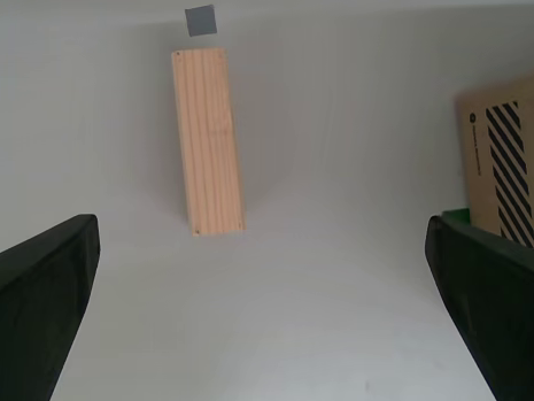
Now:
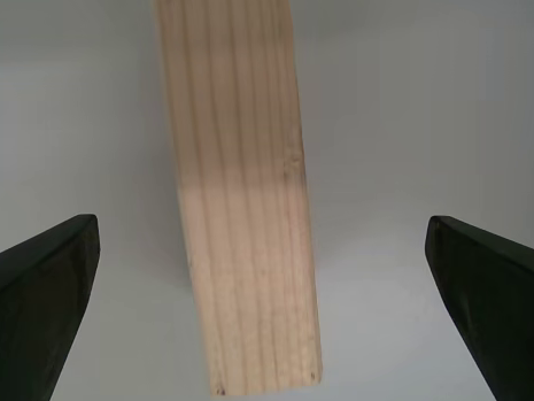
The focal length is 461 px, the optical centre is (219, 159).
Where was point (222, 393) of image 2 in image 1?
[197, 232]
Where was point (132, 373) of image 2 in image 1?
[149, 265]
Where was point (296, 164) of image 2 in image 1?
[229, 125]
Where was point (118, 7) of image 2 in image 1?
[153, 71]
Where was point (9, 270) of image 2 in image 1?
on the gripper
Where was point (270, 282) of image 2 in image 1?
[219, 176]
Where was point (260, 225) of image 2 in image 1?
[214, 151]
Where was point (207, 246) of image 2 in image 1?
[191, 159]
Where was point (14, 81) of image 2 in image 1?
[100, 104]
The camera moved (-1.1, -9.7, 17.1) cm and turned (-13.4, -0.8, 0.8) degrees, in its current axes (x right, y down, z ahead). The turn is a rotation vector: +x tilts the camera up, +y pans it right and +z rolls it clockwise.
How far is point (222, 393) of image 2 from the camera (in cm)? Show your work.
Match in image 1: (197, 232)
Lens distortion: small
Without the rotation = (197, 232) rotated by (13.4, 0.8, -0.8) degrees = (204, 124)
Parallax in y = 124 - 393 = -269 px
Pixels from centre = 124 - 159 = -35 px
Depth = (focal length · move down - pixels from centre · move ahead) / parallax = (461 · (-9.7) - (-35) · 17.1) / (-269) = (-4471.7 - (-598.5)) / (-269) = -3873.2 / (-269) = 14.4 cm
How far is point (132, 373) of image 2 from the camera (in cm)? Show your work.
Match in image 1: (149, 265)
Lens distortion: small
Without the rotation = (149, 265) rotated by (13.4, 0.8, -0.8) degrees = (158, 156)
Parallax in y = 156 - 373 = -217 px
Pixels from centre = 156 - 159 = -3 px
Depth = (focal length · move down - pixels from centre · move ahead) / parallax = (461 · (-9.7) - (-3) · 17.1) / (-217) = (-4471.7 - (-51.3)) / (-217) = -4420.4 / (-217) = 20.4 cm
